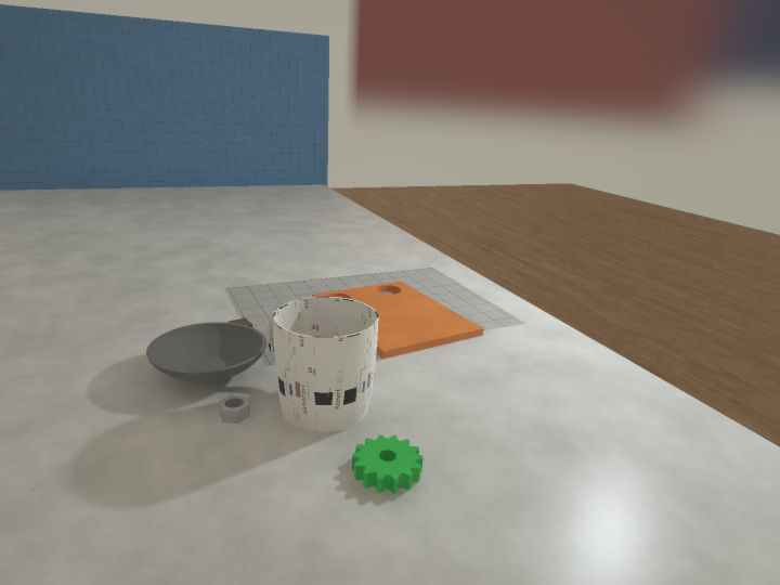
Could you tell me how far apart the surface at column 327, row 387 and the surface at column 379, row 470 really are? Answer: 87 millimeters
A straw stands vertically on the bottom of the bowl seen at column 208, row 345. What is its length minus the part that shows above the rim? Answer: 27 millimeters
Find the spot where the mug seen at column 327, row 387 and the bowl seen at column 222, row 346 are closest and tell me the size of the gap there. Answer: 8 millimeters
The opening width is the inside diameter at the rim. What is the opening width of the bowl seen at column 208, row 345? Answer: 112 millimeters
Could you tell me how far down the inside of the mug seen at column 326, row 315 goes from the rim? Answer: 95 millimeters
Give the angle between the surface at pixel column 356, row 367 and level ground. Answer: 88°
